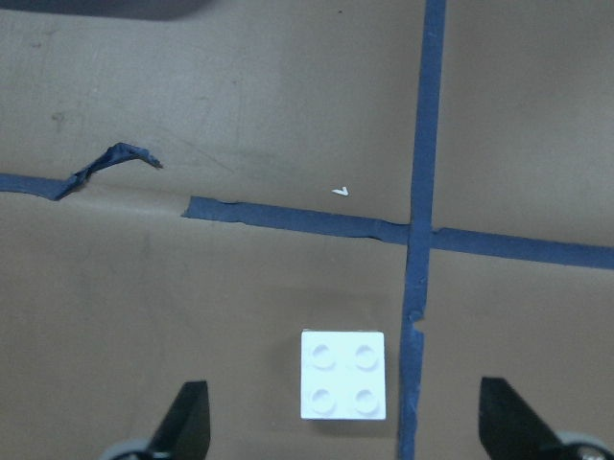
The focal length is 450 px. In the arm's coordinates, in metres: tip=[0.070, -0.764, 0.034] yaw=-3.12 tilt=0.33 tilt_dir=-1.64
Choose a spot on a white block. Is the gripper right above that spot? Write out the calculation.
White block: pixel (342, 363)
Going straight down, the gripper lands at: (340, 388)
Offset right in the picture ≈ 0.001 m
Offset up in the picture ≈ 0.009 m
Picture right, in the arm's axes = (cos(yaw), sin(yaw)) = (cos(-3.12), sin(-3.12)) = (-1.000, -0.022)
Picture up, in the arm's axes = (-sin(yaw), cos(yaw)) = (0.022, -1.000)
Move = offset right × picture right + offset up × picture up = 0.001 × (-1.000, -0.022) + 0.009 × (0.022, -1.000) = (-0.001, -0.009) m
New position = tip + move = (0.070, -0.764) + (-0.001, -0.009) = (0.069, -0.773) m
Length of the move = √((-0.001)² + (-0.009)²) = 0.009 m
Lined up (within 0.02 m)? 0.009 < 0.02, so yes
